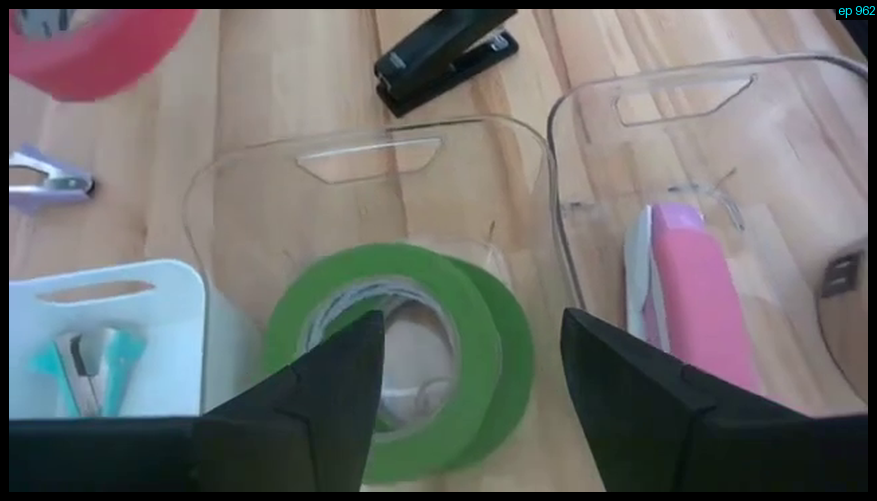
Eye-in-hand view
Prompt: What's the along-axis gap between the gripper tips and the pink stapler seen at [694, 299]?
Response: Approx. 102 mm.

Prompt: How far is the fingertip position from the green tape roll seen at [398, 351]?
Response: Around 171 mm to the green tape roll seen at [398, 351].

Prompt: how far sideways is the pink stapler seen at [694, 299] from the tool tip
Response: It comes to 121 mm to the right.

